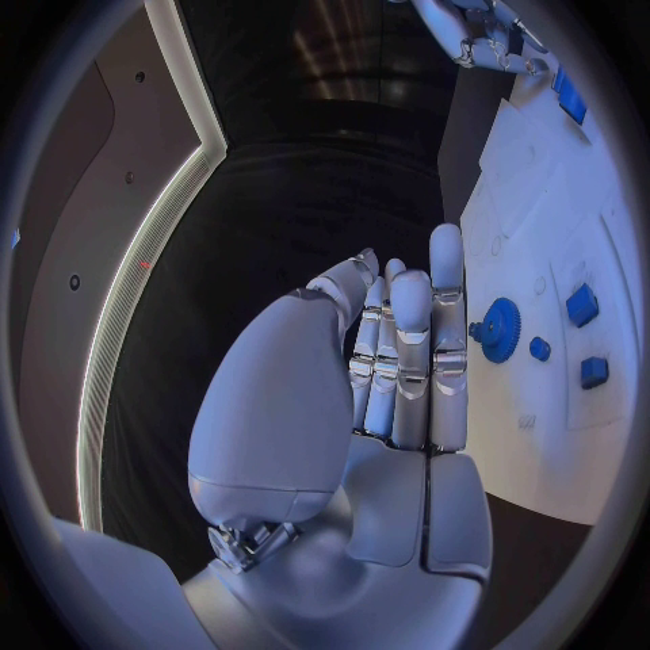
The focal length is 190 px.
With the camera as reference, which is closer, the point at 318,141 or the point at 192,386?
the point at 192,386

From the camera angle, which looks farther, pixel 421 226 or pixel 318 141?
pixel 318 141

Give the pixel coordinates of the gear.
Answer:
(501,331)

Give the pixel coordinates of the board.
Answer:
(540, 244)

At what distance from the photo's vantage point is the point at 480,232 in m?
0.214

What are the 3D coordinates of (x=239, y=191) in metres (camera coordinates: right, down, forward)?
(-0.628, -0.763, 1.094)

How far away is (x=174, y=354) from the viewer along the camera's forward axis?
0.829m

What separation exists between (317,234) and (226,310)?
0.547 m

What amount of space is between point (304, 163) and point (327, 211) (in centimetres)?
45.9

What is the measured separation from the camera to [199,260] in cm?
96.9

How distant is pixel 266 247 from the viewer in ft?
2.968

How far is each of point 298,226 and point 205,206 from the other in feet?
2.919

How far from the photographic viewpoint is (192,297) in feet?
2.957

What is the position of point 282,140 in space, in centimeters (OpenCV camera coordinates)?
(-37.4, -123.9, 121.6)

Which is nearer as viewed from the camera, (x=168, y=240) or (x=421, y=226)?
(x=421, y=226)

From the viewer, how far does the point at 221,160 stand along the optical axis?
1.324 meters

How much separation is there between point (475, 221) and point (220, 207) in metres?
1.427

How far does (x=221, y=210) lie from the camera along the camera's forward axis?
3.511 ft

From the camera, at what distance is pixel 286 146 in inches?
46.01
